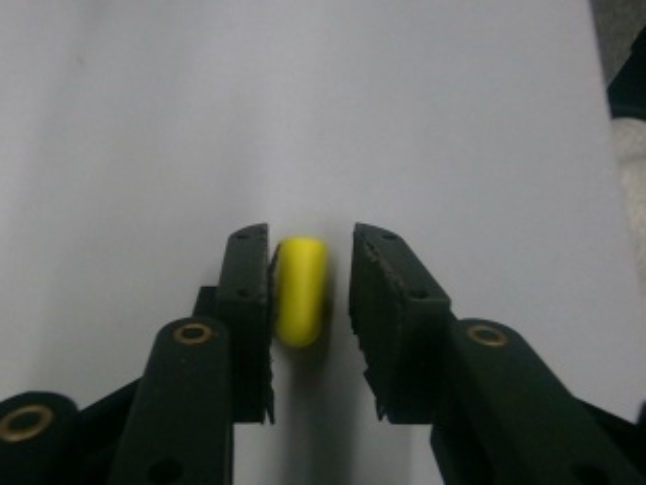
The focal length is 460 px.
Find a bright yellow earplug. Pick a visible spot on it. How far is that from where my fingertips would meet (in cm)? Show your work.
Where the fingertips would meet: pixel (310, 264), depth ≈ 11.4 cm
Bright yellow earplug: pixel (300, 251), depth ≈ 10.2 cm
Forward = object depth − fingertip depth = 10.2 − 11.4 = -1.2 cm
Right of the fingertips ≈ -0.3 cm
Down from the fingertips ≈ -0.4 cm
Distance = √(forward² + right² + down²) = √((-1.2)² + (-0.3)² + (-0.4)²) = 1.3 cm
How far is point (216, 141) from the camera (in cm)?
13.2
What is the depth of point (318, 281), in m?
0.105
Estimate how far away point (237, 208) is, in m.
0.125
